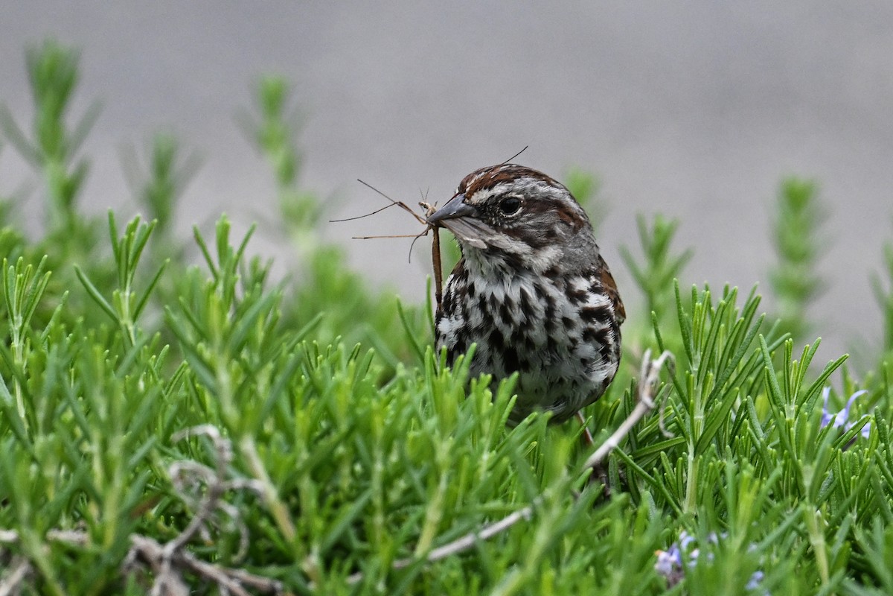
The width across the song sparrow works out to 0.044m.
Along the camera's viewing axis, the crane fly is 0.416m out.
